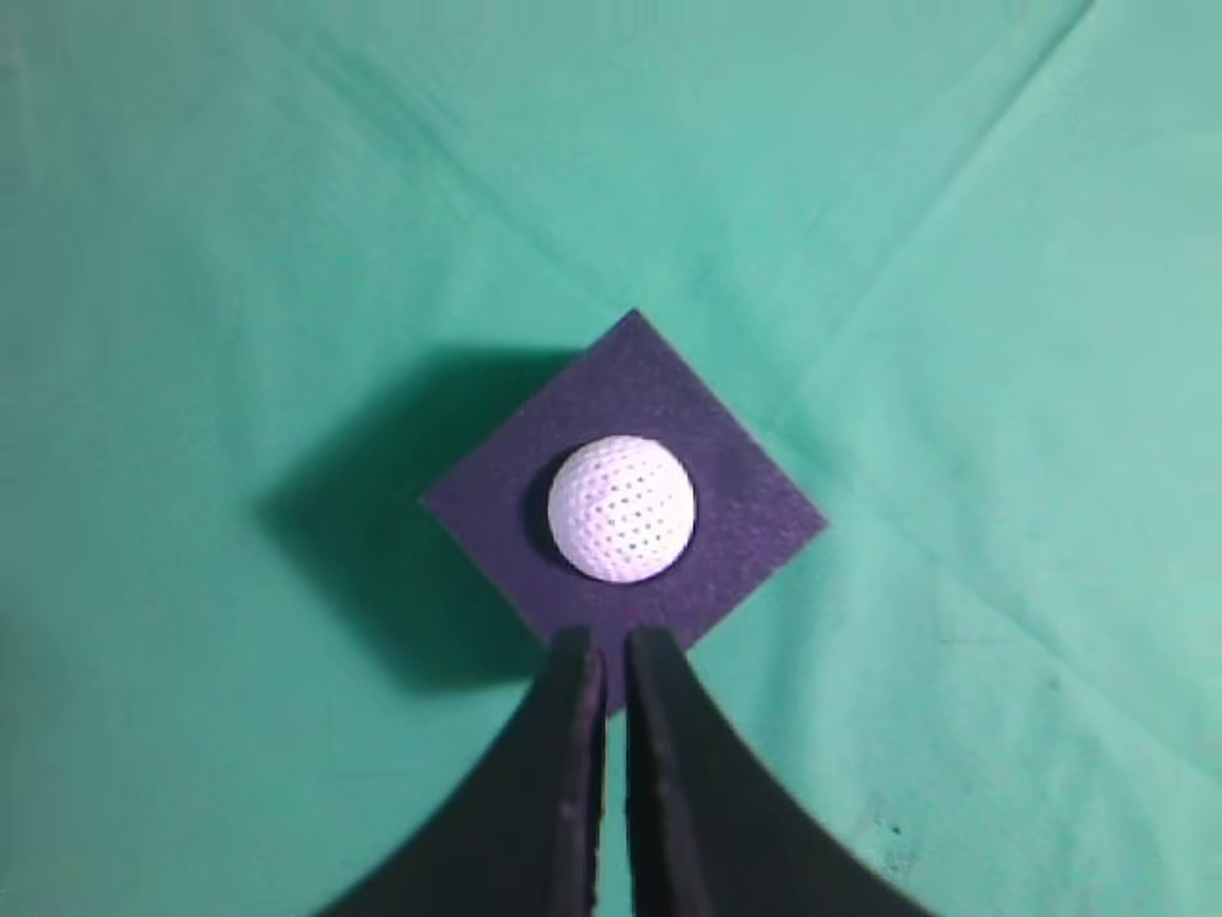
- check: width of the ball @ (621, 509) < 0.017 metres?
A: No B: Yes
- A
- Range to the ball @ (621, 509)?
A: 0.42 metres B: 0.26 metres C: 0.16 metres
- B
